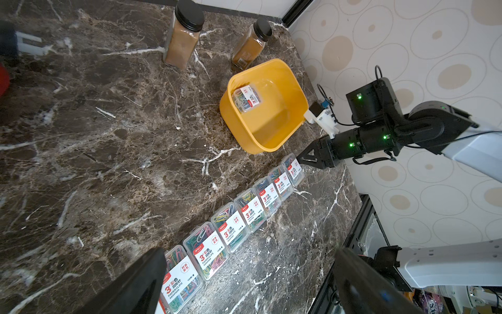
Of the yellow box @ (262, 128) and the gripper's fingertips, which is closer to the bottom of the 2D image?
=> The gripper's fingertips are closer to the bottom edge than the yellow box @ (262, 128).
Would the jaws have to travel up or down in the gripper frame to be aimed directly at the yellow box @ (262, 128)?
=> Move the gripper down.
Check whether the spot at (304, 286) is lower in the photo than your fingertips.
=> Yes.
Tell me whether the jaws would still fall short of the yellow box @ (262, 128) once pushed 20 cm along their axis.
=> yes
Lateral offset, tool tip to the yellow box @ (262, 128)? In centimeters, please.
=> It comes to 3.4 cm right.
